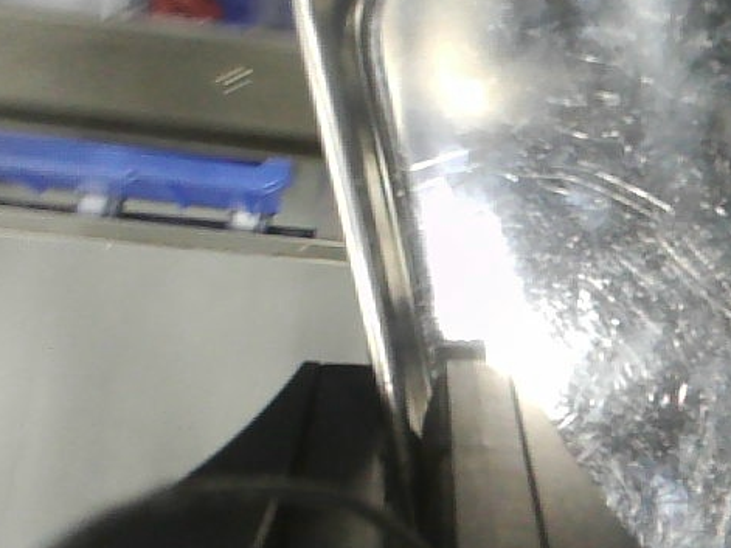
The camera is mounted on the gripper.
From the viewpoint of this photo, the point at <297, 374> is 4.5 inches away.
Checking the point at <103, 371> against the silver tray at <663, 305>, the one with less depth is the silver tray at <663, 305>.
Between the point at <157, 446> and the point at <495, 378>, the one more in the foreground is the point at <495, 378>.
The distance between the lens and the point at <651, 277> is 6.4 inches.
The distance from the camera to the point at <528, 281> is 6.2 inches.
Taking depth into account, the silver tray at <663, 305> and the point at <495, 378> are 2.9 inches apart.
